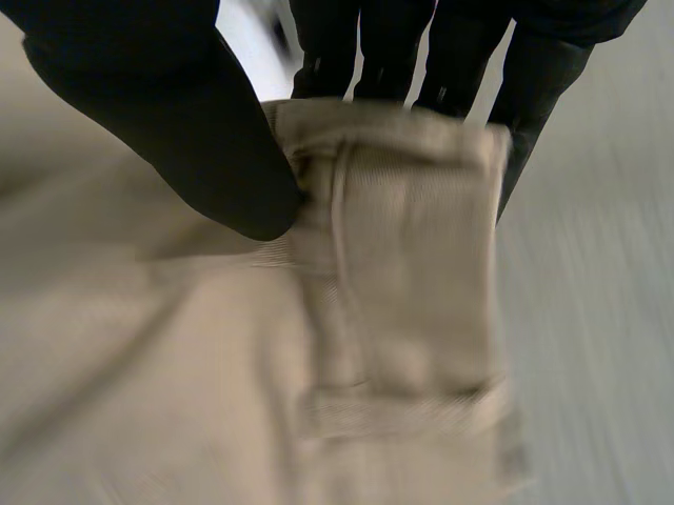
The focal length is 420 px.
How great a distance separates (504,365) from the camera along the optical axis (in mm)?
544

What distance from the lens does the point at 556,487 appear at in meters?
0.49

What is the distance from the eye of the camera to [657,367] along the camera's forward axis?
0.49 meters

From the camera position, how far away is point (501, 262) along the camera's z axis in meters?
0.58

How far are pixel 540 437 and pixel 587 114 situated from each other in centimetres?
44.6

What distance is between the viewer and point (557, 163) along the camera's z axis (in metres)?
0.58

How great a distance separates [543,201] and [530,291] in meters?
0.13

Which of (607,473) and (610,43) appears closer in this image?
(607,473)

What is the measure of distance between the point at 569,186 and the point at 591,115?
112 mm

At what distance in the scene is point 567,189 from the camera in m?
0.57

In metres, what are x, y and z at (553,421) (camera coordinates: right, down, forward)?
(0.273, 0.214, 0.510)

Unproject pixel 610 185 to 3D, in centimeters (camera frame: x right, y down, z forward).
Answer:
(37.3, -8.6, 55.3)

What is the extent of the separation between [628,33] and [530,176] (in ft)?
0.83

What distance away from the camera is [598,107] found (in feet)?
1.91

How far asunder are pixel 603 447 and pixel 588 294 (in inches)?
7.20

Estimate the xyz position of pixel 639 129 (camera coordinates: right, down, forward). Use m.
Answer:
(0.416, -0.162, 0.557)

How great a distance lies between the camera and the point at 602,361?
507mm

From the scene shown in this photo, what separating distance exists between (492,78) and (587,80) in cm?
13.2

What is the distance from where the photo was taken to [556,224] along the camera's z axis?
56.6 cm
